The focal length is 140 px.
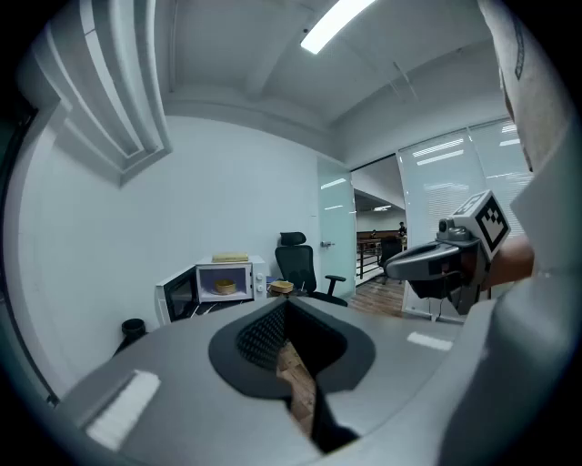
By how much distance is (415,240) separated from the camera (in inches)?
58.61

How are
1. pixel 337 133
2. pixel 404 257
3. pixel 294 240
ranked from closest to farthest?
1. pixel 404 257
2. pixel 294 240
3. pixel 337 133

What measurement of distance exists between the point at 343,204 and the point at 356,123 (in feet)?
5.72

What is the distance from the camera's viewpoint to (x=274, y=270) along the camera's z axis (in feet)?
5.11

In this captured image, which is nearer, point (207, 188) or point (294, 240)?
point (207, 188)

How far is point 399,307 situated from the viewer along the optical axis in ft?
5.23

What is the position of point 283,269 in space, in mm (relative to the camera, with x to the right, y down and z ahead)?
(-64, 402, 1383)

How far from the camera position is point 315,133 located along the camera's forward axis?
7.185ft

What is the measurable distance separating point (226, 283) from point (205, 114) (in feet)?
6.29

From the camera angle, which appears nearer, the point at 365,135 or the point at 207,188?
the point at 207,188

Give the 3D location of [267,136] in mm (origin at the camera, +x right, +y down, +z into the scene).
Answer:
(-287, -1265, 1603)

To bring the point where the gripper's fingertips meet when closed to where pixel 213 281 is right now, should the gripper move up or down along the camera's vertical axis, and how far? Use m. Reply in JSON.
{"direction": "down", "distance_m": 0.331}

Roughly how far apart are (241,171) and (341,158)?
6.789ft

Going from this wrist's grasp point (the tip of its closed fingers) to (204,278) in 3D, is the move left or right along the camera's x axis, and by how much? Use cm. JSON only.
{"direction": "left", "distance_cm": 64.0}

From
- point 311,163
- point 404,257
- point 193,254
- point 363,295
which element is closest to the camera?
point 404,257

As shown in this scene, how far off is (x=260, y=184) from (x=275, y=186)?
0.20 metres

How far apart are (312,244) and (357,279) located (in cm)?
189.7

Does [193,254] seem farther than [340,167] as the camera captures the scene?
No

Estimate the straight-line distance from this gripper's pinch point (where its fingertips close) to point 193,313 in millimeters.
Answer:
776

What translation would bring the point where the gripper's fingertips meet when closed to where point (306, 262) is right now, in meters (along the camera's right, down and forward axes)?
(0.199, 0.321, 1.481)

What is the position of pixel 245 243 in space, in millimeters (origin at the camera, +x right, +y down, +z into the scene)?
(-466, 131, 1400)

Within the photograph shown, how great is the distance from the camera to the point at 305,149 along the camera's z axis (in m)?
1.92

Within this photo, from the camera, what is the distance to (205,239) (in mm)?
1195

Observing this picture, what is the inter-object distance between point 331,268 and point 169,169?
237.4cm

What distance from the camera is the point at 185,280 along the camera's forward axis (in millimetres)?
562

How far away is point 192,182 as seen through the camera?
115.0 cm

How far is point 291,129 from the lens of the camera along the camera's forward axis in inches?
74.88
